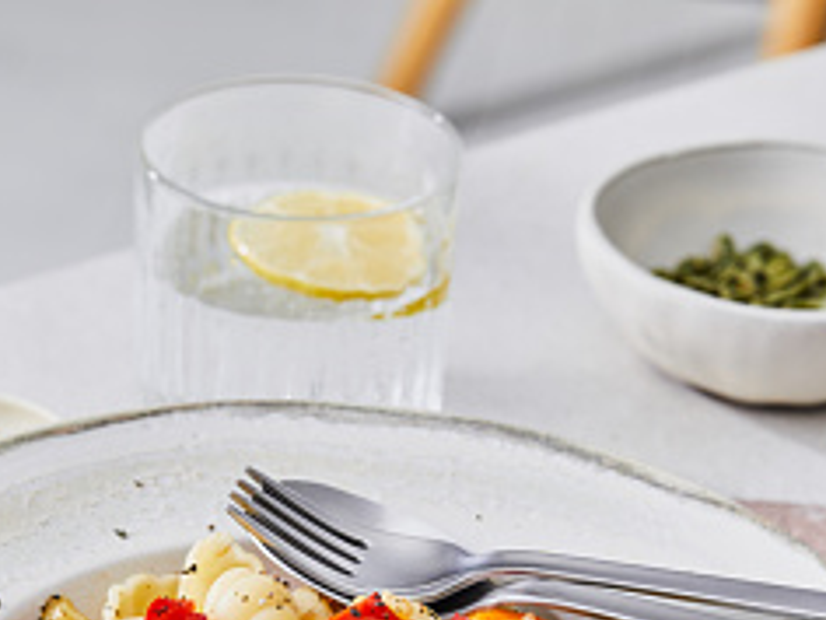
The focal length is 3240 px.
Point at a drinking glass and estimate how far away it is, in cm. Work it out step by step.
Location: (295, 243)
Edge pixels: (201, 401), (379, 89)
Apparent span = √((379 − 201)² + (401 − 89)²) = 359 px
Physical span ≈ 9.9 cm
Depth = focal length × physical span ÷ apparent span = 3240 × 9.9 ÷ 359 = 89.3 cm
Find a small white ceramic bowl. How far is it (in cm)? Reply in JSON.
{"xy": [796, 225], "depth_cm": 101.7}
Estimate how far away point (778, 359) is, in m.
0.931
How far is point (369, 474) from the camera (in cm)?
80.9
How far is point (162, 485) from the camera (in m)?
0.801
